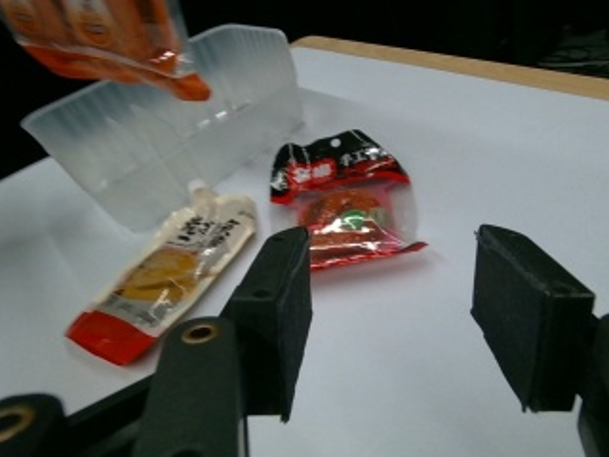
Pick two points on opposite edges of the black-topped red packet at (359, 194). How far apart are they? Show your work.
Actual size ≈ 9.5 cm
Opposite edges: (292, 210), (409, 184)
Apparent size = sqrt((409 - 292)^2 + (210 - 184)^2) = 120 px
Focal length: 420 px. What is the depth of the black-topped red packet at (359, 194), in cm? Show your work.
Depth = focal length * actual size / apparent size = 420 * 9.5 / 120 = 33.2 cm
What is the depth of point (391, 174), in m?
0.33
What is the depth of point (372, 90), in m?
0.48
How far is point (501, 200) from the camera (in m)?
0.30
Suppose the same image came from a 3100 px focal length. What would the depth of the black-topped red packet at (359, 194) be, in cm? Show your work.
Depth = focal length * actual size / apparent size = 3100 * 9.5 / 120 = 245.4 cm
